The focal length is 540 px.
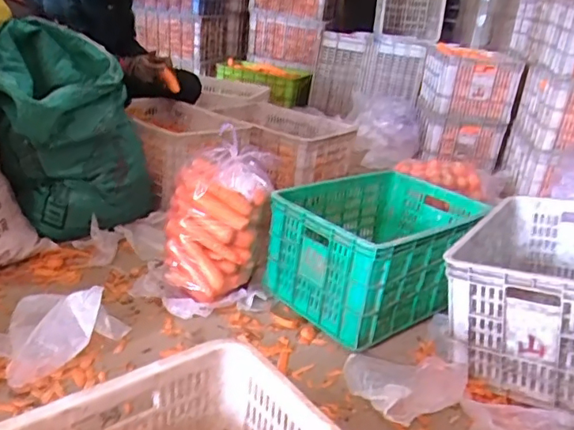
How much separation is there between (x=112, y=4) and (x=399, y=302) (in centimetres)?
157.5

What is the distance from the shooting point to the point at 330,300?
3.901 ft

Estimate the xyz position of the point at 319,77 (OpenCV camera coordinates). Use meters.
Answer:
(0.174, -0.728, 2.847)

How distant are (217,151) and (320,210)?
30.8 centimetres

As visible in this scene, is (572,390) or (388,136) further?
(388,136)

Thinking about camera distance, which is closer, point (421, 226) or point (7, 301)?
point (7, 301)

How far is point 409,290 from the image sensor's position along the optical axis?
122.9 cm

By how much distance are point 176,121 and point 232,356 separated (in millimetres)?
1603

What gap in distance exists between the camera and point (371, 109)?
277.6 centimetres

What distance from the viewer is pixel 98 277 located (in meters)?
1.34

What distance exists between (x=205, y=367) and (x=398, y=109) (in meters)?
2.36

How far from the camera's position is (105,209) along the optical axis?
4.860ft

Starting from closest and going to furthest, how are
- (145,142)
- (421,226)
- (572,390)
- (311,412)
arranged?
(311,412), (572,390), (421,226), (145,142)

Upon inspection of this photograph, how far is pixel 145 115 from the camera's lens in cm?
215.2

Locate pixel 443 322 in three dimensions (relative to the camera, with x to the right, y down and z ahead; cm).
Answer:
(38.7, 26.6, 132.2)

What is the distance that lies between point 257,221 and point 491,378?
1.981ft

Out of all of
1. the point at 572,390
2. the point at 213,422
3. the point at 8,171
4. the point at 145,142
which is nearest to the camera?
the point at 213,422

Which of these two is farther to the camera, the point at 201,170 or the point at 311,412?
the point at 201,170

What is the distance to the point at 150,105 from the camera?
2.11m

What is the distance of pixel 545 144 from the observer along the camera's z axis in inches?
74.43

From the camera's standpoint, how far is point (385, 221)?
1552mm

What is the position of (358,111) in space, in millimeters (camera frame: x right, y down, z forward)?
(388, -564, 2913)

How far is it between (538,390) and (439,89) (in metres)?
1.57
